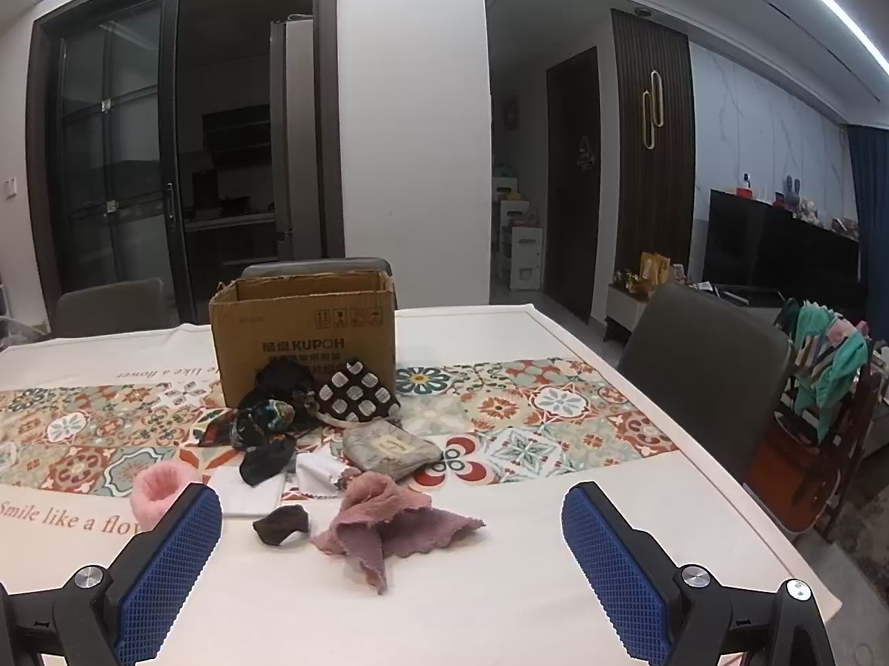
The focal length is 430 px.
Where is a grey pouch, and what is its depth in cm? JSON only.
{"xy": [390, 451], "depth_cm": 45.7}
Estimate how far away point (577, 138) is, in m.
2.780
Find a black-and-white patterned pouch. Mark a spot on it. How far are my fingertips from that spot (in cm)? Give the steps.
Where the fingertips would meet: pixel (394, 480), depth: about 12.9 cm
Black-and-white patterned pouch: pixel (358, 397), depth: about 51.2 cm
Forward = object depth - fingertip depth = 51.2 - 12.9 = 38.3 cm
Right of the fingertips: about -4.0 cm
Down from the fingertips: about 0.5 cm
Distance = sqrt(forward^2 + right^2 + down^2) = sqrt(38.3^2 + (-4.0)^2 + 0.5^2) = 38.5 cm
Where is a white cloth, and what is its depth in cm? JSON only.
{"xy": [247, 490], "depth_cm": 40.5}
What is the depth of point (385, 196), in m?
1.577
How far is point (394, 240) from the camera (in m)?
1.650
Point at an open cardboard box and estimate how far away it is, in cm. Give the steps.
Position in the image: (303, 334)
Edge pixels: (212, 339), (394, 320)
Size in the image = sqrt((394 - 212)^2 + (339 - 320)^2) = 183 px
Physical size: about 23.1 cm
Distance from the camera = focal length * physical size / size in the image = 430 * 23.1 / 183 = 54.3 cm
